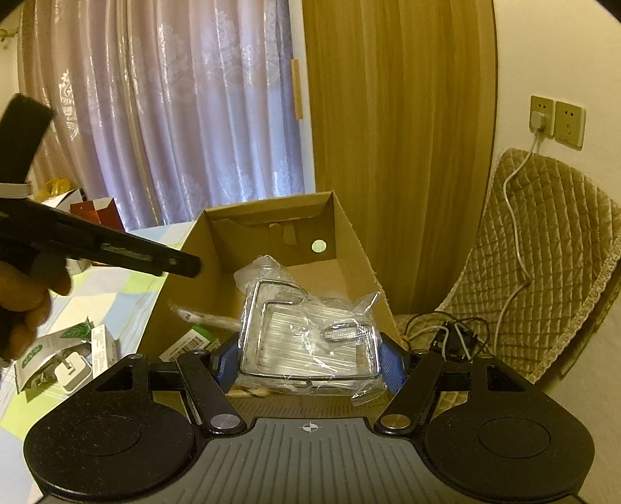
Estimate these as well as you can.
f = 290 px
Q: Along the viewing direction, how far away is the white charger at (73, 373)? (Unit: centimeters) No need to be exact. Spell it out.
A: Twenty-nine centimetres.
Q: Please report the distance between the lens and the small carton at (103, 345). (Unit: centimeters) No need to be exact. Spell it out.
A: Thirty-three centimetres.
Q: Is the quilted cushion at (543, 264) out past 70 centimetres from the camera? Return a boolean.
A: False
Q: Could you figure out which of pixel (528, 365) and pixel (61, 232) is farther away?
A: Pixel (528, 365).
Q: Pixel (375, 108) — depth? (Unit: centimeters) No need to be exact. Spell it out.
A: Fifty-eight centimetres.
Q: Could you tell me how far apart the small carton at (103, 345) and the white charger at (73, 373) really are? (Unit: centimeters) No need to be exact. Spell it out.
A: Seven centimetres.
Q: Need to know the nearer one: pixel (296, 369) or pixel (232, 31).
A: Pixel (296, 369).
